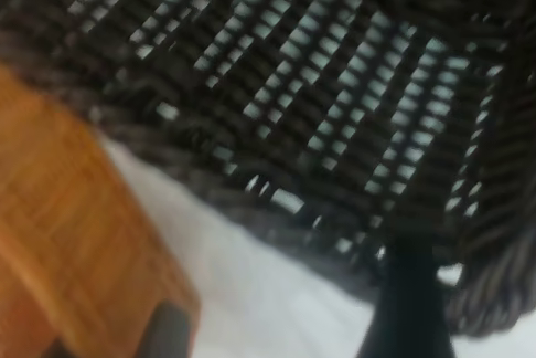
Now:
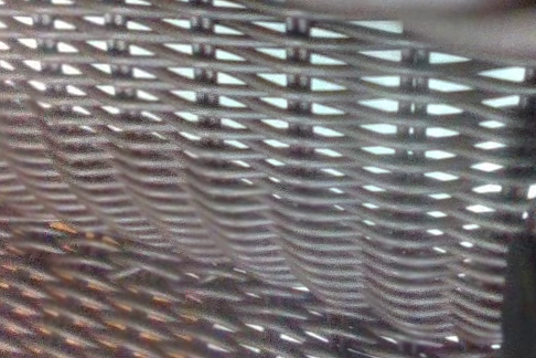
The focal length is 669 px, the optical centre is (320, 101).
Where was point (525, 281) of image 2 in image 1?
on the gripper
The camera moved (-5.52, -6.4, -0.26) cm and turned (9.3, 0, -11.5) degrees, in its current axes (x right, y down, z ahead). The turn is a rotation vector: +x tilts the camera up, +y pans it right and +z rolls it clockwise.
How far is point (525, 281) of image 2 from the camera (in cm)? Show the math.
In image 1: it moves with the camera, so can't triangulate
Depth by eye ~ 10.7 cm
